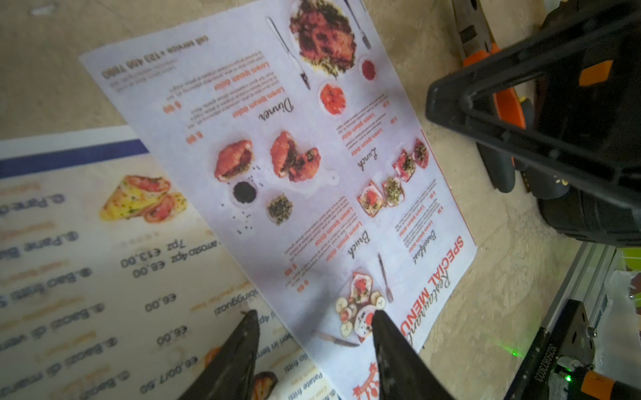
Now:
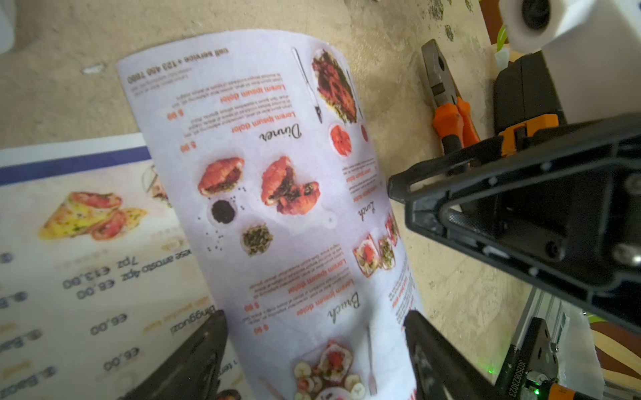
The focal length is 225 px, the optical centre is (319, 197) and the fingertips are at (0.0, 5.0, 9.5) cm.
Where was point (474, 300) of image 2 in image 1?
[500, 280]
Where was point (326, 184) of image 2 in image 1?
[324, 147]
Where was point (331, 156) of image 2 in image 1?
[324, 120]
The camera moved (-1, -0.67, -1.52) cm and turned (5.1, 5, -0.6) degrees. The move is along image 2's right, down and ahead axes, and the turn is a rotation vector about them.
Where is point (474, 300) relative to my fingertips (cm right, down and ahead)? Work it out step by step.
In image 1: (500, 280)
Lens distortion: small
Without the rotation = (500, 280) rotated by (-5.1, -5, 0.6) degrees = (475, 299)
Shift in x = 475 - 474 = 1 px, too small to triangulate
Depth: about 21.8 cm
Right of the camera: about 15.1 cm
Down from the camera: about 9.4 cm
Offset = (right, down, depth) - fingertips = (15.1, 9.4, 21.8) - (0.0, 5.0, 9.5) = (15.1, 4.4, 12.3) cm
Between the fingers? no
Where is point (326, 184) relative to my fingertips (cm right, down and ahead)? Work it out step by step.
In image 1: (324, 147)
Lens distortion: small
Without the rotation = (324, 147) rotated by (-5.1, -5, 0.6) degrees = (305, 168)
Shift in x = 305 - 326 = -21 px
Pixels from centre = 305 - 319 = -14 px
Depth = (focal length * move right - pixels from centre * move ahead) / shift = (225 * (-1) - (-14) * (-1.52)) / (-21) = (-225 - 21.28) / (-21) = -246.28 / (-21) = 11.7 cm
Right of the camera = (x - centre x) * depth / focal length = (326 - 319) * 11.7 / 225 = 0.4 cm
Down from the camera = (y - centre y) * depth / focal length = (184 - 197) * 11.7 / 225 = -0.7 cm
Offset = (right, down, depth) - fingertips = (0.4, -0.7, 11.7) - (0.0, 5.0, 9.5) = (0.4, -5.7, 2.2) cm
Between the fingers? no
